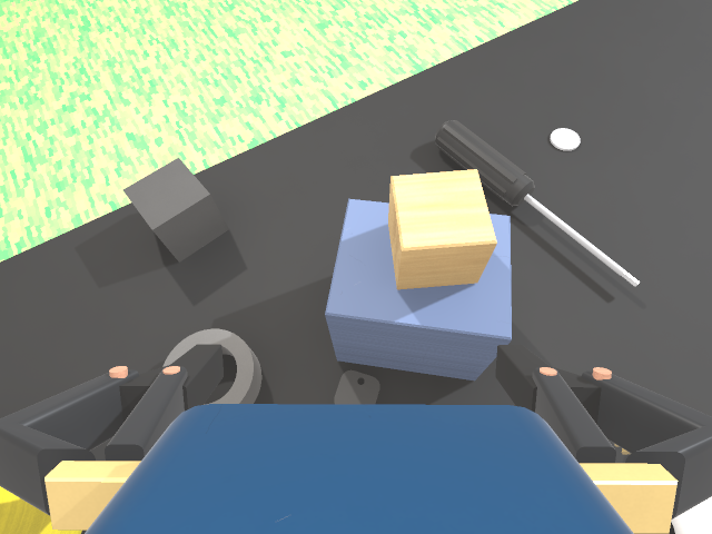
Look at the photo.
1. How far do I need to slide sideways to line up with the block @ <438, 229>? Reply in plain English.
2.9 cm right to line up with the block @ <438, 229>.
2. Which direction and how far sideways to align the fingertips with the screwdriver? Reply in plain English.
Approximately 9.6 cm right.
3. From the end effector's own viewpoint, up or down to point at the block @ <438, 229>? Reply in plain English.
Move the hand up.
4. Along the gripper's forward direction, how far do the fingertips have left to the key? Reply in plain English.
About 7.8 cm, forward only.
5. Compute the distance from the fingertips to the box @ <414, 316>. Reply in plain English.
Around 4.1 cm to the box @ <414, 316>.
